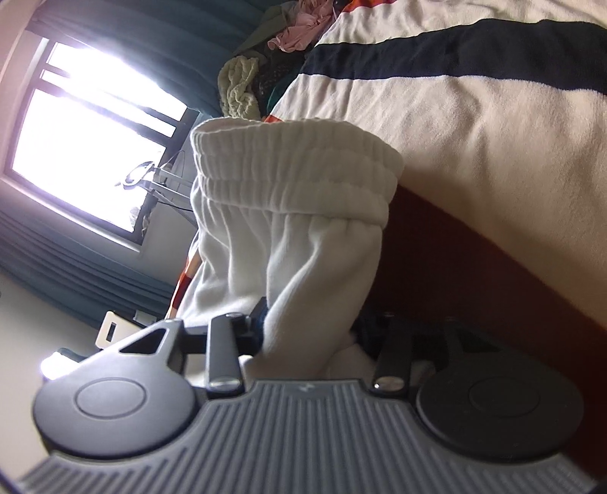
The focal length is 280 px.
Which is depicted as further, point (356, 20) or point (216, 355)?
point (356, 20)

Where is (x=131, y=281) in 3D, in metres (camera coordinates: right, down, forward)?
(-1.335, 0.328, 1.792)

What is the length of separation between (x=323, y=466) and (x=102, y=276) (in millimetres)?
2284

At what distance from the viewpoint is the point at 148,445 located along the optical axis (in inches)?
1.36

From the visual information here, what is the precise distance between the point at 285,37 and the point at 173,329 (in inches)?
57.93

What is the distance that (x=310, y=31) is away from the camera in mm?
1069

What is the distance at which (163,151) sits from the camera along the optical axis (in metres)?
1.764

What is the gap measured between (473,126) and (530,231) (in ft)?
0.313

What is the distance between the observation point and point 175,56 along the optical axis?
4.335 ft

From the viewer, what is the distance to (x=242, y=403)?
0.052 meters

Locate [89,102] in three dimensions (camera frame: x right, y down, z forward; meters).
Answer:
(-1.591, -0.972, 1.396)

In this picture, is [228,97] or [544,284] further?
[228,97]

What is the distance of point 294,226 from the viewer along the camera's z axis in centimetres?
10.9

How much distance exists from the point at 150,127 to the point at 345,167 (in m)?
2.064

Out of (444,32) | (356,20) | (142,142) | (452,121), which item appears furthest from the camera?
(142,142)

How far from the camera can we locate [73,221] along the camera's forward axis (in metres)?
1.566

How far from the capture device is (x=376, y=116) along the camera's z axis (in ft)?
0.961
